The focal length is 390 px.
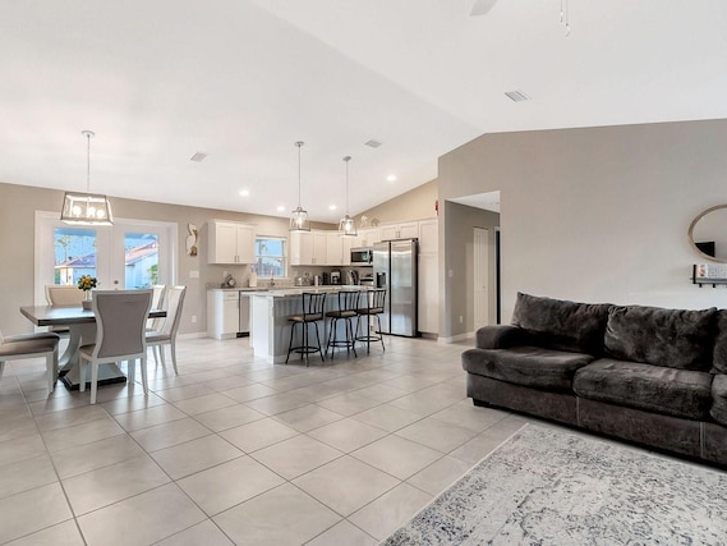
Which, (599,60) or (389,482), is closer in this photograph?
(389,482)

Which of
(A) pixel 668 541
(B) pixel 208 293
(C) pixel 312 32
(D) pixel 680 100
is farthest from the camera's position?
(B) pixel 208 293

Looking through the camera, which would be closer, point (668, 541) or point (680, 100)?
point (668, 541)

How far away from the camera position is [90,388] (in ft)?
12.8

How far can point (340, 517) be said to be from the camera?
188cm

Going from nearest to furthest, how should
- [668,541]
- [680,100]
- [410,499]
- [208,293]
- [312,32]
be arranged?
[668,541] < [410,499] < [312,32] < [680,100] < [208,293]

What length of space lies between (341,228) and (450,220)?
6.75 feet

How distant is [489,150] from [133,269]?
238 inches

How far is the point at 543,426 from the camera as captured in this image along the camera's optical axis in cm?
300

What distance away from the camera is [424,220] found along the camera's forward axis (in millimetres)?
7070

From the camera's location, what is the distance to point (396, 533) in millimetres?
1413

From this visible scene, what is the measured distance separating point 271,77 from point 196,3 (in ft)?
3.36

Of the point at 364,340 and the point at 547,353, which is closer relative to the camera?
the point at 547,353

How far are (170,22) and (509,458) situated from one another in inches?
146

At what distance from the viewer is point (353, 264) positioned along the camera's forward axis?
329 inches

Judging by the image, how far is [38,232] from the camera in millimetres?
5395

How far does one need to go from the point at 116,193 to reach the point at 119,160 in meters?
1.29

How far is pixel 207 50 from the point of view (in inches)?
130

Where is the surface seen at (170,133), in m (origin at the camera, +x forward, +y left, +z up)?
(4.48, 2.25, 1.62)

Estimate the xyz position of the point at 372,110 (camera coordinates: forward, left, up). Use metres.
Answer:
(4.71, -0.10, 1.95)

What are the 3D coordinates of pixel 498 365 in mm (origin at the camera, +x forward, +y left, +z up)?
(3280, -1117, -761)

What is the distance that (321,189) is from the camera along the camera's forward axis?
7106 mm

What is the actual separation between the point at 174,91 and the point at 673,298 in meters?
5.81
